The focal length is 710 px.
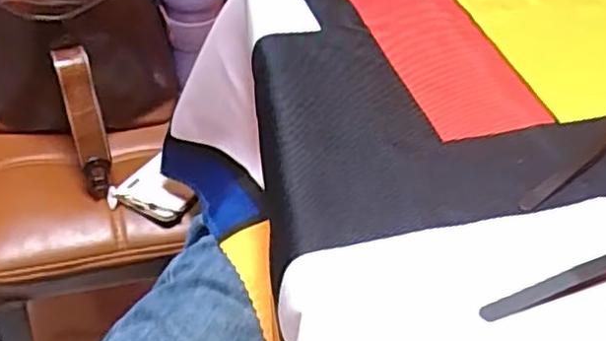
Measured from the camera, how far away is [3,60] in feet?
2.607

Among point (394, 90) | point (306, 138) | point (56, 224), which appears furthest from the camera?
point (56, 224)

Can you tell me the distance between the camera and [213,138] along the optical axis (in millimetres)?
695

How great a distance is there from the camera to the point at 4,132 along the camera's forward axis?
33.84 inches

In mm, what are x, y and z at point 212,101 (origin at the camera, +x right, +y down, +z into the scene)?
(-86, -65, 671)

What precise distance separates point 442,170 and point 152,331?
24.9cm

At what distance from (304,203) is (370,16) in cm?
19.7

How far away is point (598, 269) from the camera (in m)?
0.394

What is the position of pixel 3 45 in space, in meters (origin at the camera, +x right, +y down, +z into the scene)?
(-0.332, -0.139, 0.778)

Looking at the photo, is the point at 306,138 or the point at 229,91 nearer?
the point at 306,138

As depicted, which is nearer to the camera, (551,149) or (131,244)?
(551,149)

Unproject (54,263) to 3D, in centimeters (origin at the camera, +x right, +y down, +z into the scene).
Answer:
(-27.0, 10.1, 75.4)

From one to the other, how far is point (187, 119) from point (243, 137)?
7.0 centimetres

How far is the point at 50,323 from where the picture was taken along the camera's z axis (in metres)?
1.217

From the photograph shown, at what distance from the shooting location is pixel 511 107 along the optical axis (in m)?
0.488

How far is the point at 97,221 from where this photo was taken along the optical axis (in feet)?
2.572

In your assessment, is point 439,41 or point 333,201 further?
point 439,41

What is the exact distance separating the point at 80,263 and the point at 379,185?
0.448 metres

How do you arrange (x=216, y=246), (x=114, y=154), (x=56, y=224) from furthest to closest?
(x=114, y=154) → (x=56, y=224) → (x=216, y=246)

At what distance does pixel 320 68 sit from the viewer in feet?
1.624

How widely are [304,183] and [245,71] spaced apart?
0.721 feet

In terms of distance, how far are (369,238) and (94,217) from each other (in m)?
0.471

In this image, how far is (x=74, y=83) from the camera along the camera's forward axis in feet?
2.417
